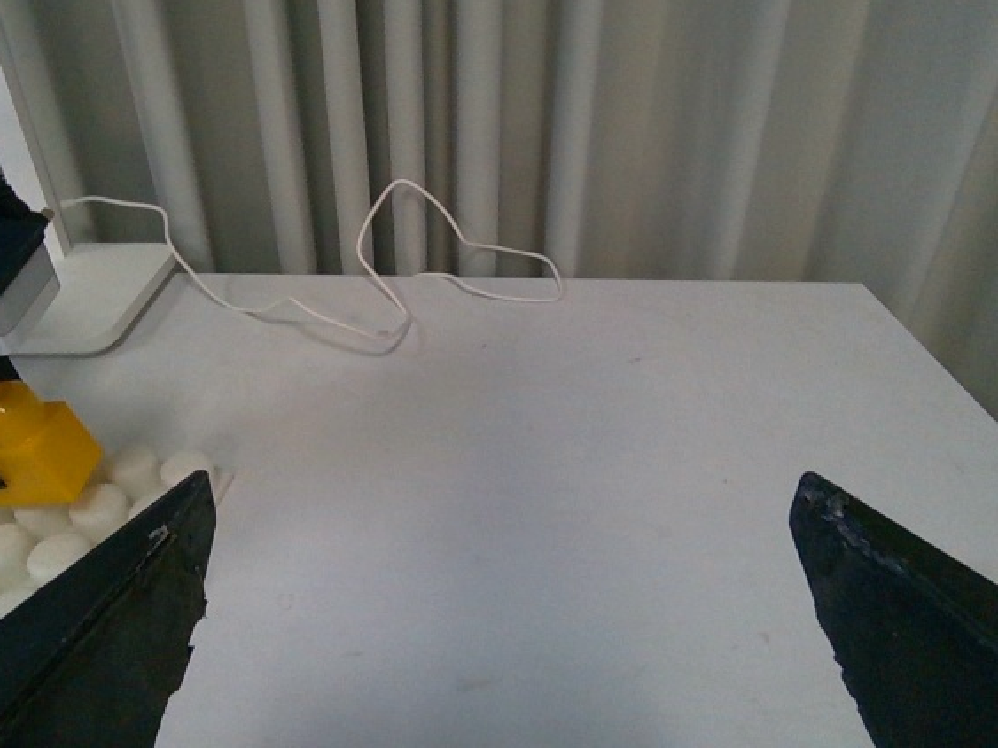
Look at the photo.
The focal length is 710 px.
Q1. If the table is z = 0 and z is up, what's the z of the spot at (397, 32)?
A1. 7.6 inches

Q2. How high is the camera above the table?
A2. 10.8 inches

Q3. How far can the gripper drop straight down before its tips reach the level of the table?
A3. 8.0 inches

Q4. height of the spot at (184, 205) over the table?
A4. 2.1 inches

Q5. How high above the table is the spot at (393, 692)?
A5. 0.0 inches

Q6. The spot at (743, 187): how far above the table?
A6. 3.0 inches

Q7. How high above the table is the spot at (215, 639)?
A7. 0.0 inches

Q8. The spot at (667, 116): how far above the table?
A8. 4.8 inches

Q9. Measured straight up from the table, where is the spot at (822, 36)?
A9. 7.3 inches

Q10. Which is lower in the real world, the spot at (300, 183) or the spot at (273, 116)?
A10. the spot at (300, 183)

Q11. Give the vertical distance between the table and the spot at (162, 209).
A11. 2.0 inches

